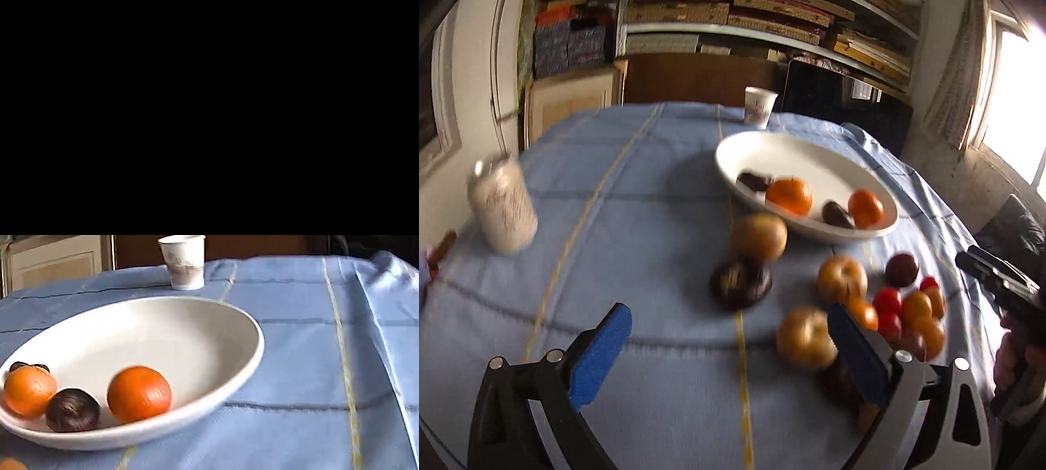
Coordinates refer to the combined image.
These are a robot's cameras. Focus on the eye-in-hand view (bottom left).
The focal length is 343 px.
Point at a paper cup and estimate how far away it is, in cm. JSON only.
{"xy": [183, 259], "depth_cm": 49.9}
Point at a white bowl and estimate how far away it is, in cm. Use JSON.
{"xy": [209, 329], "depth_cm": 36.3}
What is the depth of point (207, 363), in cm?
32.1
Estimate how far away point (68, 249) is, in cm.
130.2
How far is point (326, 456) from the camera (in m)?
0.216
